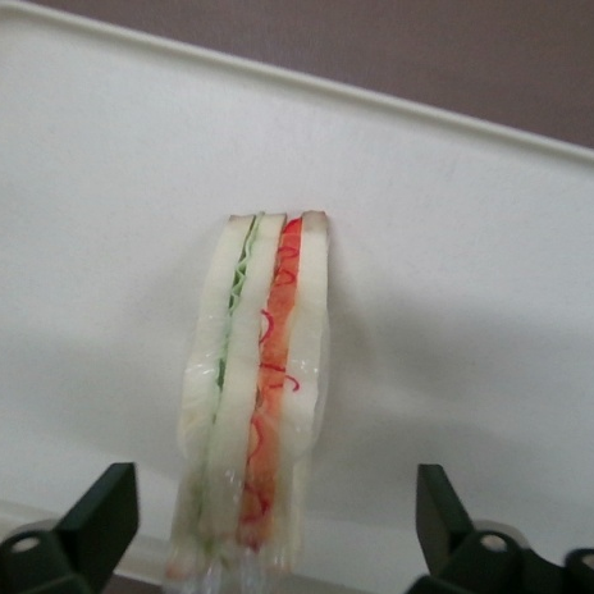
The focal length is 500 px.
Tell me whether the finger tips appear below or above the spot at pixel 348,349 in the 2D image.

below

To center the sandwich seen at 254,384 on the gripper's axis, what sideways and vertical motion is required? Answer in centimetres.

left: 1 centimetre, up: 3 centimetres

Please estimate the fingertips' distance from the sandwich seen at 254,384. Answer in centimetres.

about 3 centimetres

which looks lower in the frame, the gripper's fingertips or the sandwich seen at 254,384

the gripper's fingertips

